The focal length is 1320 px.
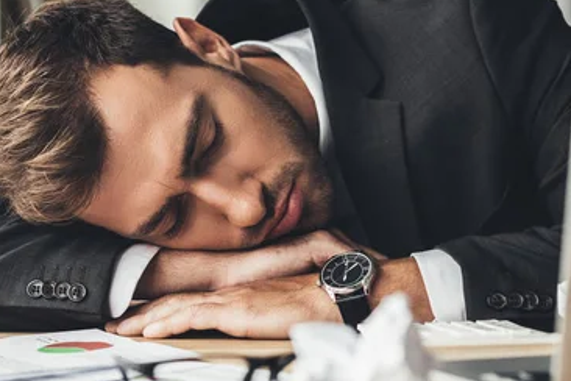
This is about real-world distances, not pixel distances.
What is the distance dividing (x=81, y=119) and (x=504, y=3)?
70cm

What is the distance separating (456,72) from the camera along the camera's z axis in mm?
1942

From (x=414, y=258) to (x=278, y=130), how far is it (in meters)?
0.33

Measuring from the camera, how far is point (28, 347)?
3.93ft

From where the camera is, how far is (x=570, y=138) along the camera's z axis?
1834 mm

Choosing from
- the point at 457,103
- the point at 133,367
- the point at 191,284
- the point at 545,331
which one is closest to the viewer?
the point at 133,367

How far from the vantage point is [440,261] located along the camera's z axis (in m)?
1.54

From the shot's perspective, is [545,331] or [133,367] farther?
[545,331]

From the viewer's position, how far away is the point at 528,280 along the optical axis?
1518mm

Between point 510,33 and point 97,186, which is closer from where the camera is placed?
point 97,186

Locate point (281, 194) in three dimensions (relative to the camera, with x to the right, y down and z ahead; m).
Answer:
(-0.01, 0.01, 1.72)

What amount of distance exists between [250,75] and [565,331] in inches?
50.5

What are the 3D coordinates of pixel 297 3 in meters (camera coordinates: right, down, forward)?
(0.02, -0.30, 2.13)

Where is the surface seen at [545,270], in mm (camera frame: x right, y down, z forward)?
(303, 94, 1547)

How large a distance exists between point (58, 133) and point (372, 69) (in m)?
0.54

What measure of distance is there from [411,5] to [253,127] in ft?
1.46

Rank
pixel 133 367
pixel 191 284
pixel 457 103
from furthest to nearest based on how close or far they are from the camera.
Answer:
pixel 457 103
pixel 191 284
pixel 133 367

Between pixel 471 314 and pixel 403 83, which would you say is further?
pixel 403 83

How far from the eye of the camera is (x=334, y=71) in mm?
1925

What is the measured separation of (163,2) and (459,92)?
1427 mm

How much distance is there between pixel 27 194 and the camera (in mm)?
1652

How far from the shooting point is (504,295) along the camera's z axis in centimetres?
150

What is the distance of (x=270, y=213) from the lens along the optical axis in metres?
1.71
